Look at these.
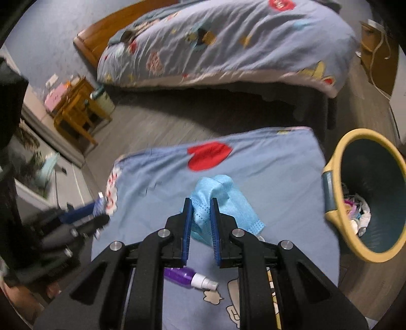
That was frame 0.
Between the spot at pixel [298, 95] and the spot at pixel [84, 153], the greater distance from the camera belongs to the spot at pixel [84, 153].
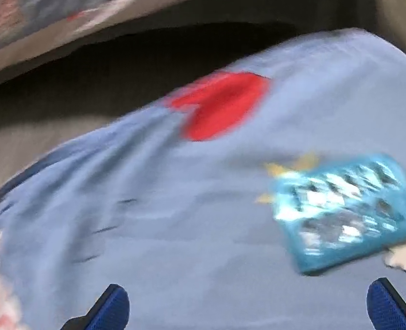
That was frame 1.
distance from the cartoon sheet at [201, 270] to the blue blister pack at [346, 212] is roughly 10.3 cm
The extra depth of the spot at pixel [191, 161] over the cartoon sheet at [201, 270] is 4.7 cm.
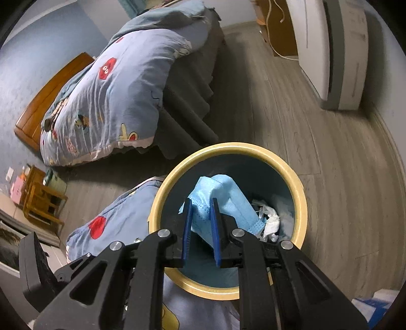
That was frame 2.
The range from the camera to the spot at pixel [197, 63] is 55.1 cm.
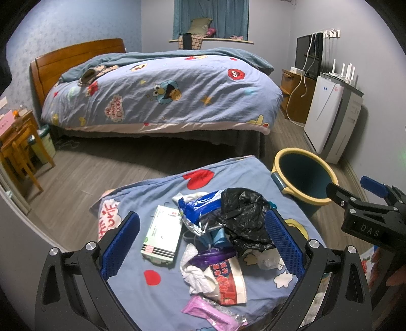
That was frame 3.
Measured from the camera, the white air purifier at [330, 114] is 71.7 cm away.
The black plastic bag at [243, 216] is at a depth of 28.1 cm.
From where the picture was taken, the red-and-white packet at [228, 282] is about 23.1 cm away.
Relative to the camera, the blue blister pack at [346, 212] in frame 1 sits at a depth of 17.7 cm.
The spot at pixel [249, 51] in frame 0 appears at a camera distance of 32.8 cm.
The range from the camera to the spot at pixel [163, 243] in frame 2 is 7.2 cm.
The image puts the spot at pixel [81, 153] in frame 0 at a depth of 108.8 cm.
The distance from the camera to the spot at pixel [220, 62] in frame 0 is 42.7 cm.
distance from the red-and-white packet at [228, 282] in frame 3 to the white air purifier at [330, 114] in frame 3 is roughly 107.0 cm
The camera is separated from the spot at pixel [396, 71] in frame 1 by 25.1 cm.
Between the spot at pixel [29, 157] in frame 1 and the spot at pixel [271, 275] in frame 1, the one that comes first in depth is the spot at pixel [271, 275] in frame 1.
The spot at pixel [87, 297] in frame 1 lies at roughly 18.6 cm from the camera.
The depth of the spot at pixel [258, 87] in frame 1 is 26.4 cm.
